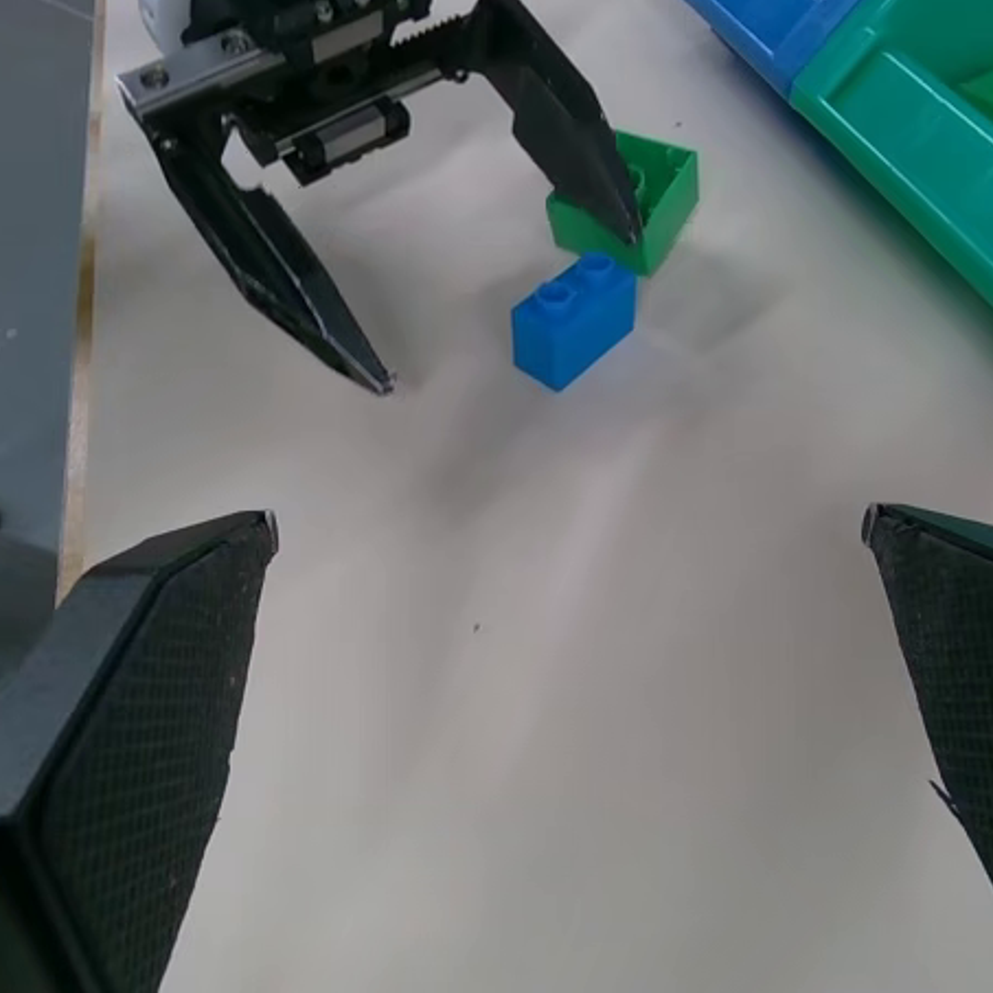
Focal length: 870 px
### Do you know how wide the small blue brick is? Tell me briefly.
In reality, the small blue brick is 3.7 centimetres wide.

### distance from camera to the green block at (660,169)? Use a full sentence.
Seen from the camera, the green block at (660,169) lies at a depth of 25.5 centimetres.

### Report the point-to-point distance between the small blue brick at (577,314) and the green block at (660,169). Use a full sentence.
In the real scene, the small blue brick at (577,314) and the green block at (660,169) are separated by 6.9 centimetres, point to point.

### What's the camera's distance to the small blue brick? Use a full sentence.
The photo places the small blue brick at a depth of 21.5 centimetres.

